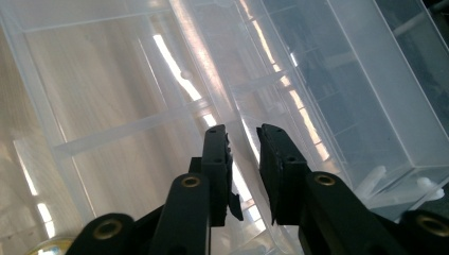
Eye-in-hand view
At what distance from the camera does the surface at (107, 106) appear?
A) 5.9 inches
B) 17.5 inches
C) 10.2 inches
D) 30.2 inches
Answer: C) 10.2 inches
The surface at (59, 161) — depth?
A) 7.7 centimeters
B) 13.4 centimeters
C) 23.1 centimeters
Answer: C) 23.1 centimeters
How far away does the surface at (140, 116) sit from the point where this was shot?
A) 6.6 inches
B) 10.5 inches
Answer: B) 10.5 inches
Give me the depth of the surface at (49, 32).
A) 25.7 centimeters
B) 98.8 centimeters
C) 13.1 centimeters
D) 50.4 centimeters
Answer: A) 25.7 centimeters
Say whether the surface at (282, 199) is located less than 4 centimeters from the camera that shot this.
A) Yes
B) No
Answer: B) No
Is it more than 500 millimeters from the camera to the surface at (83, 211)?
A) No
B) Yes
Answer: A) No
